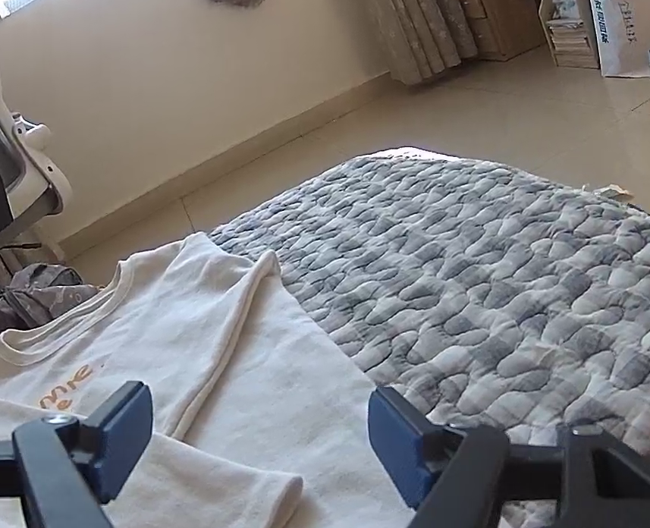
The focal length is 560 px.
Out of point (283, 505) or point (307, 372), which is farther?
point (307, 372)

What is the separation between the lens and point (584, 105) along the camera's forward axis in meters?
1.499

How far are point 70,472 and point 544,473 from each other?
2.95 inches

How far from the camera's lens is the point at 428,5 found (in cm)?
213.7

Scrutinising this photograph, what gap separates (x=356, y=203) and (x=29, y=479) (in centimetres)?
40.5

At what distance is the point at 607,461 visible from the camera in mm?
79

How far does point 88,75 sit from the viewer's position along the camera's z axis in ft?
6.890

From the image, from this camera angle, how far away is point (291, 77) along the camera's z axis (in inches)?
92.59

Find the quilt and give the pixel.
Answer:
(557, 286)

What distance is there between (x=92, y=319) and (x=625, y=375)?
397 mm

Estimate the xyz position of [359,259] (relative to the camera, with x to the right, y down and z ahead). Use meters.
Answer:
(0.023, -0.003, 0.374)

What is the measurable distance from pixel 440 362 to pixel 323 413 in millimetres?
59

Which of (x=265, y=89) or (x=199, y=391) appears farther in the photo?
(x=265, y=89)

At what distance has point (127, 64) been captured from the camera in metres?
2.137

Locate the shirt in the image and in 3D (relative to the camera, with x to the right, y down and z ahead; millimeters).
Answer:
[253,362], at (-38, 54, 304)

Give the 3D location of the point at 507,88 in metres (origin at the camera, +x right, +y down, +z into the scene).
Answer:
(0.675, -0.628, 1.906)

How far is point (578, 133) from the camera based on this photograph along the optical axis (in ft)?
4.484

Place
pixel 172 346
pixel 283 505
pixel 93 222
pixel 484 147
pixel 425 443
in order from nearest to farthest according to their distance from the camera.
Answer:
pixel 425 443 < pixel 283 505 < pixel 172 346 < pixel 484 147 < pixel 93 222

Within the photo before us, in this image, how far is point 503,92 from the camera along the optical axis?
6.181 ft
